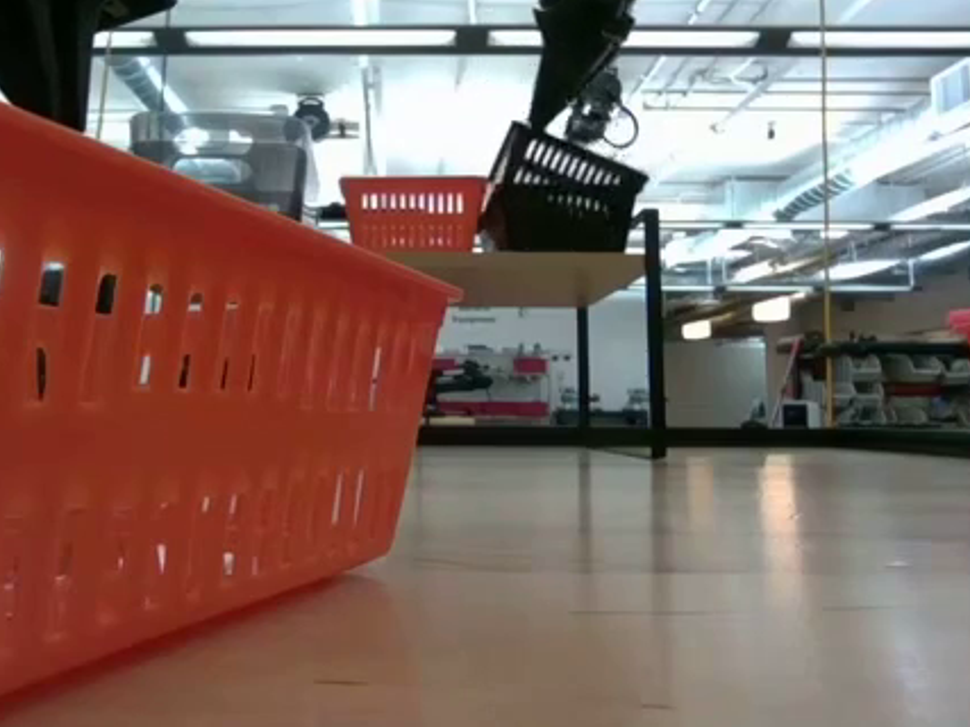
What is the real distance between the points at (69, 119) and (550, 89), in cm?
36.1
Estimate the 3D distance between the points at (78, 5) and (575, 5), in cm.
33.7
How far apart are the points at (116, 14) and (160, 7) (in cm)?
2.2
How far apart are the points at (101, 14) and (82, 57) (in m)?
0.089
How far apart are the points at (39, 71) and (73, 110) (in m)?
0.023
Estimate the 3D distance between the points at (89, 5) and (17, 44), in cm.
5.0
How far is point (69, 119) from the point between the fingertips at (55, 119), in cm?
0.8
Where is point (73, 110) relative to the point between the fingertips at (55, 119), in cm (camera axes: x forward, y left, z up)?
0.7, -0.4, 0.5
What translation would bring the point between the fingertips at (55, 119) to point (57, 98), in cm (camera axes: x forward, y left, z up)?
0.7, 0.2, 1.0
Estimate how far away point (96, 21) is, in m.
0.366
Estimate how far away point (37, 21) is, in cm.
26.1
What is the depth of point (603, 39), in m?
0.500
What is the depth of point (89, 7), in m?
0.298
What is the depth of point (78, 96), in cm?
28.4
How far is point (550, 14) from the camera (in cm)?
50.6
